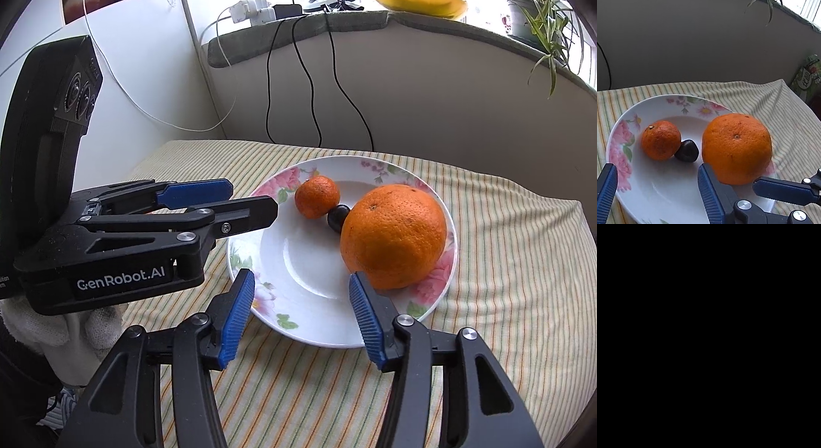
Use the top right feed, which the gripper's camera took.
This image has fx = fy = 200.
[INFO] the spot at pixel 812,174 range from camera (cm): 27
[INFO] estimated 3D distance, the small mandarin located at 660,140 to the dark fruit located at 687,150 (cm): 3
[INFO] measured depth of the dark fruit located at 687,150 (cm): 19
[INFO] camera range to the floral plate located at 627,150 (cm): 16
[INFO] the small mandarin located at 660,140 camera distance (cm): 17
